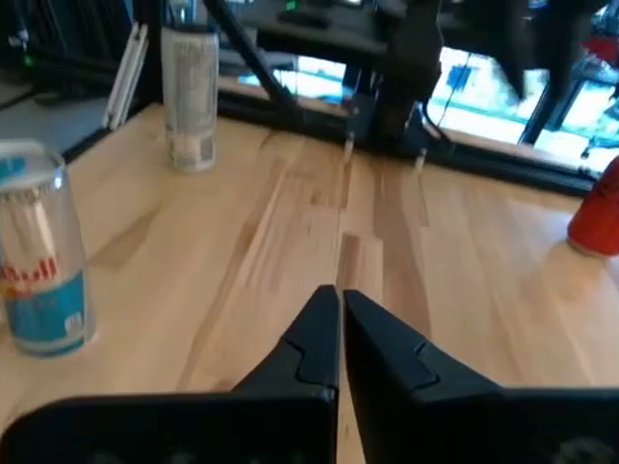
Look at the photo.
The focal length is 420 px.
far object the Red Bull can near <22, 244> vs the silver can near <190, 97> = The silver can.
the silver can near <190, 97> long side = 15.5 cm.
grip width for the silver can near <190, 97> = 5.4 cm.
